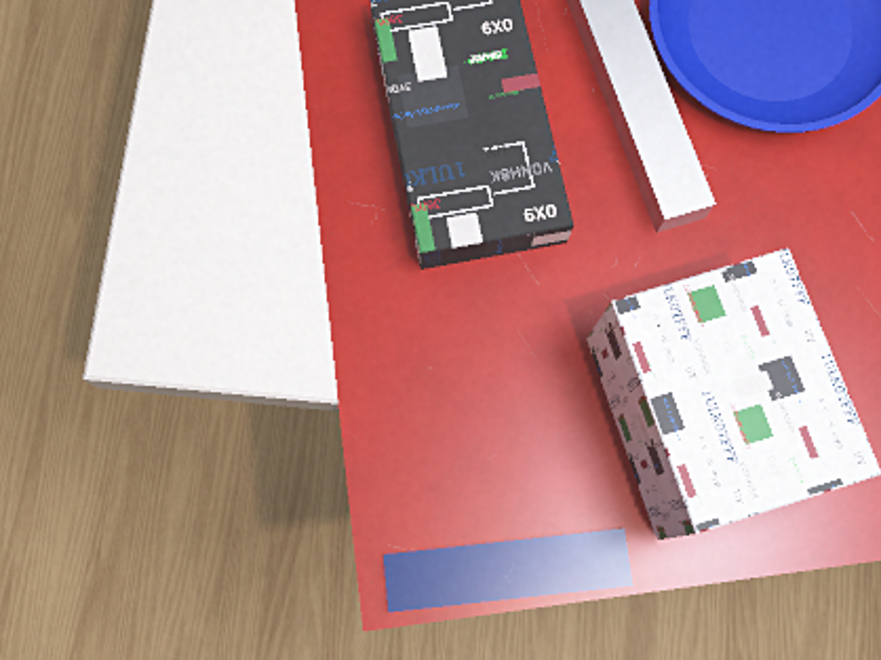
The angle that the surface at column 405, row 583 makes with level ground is 0 deg.
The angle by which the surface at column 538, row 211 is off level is 0 deg.
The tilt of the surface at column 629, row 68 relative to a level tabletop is 0 deg.
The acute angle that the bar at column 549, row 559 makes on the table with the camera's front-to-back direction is 81 deg.
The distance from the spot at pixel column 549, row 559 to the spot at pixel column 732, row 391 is 0.120m.
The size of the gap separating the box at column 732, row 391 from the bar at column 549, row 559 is 0.013m.
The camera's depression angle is 78 deg.
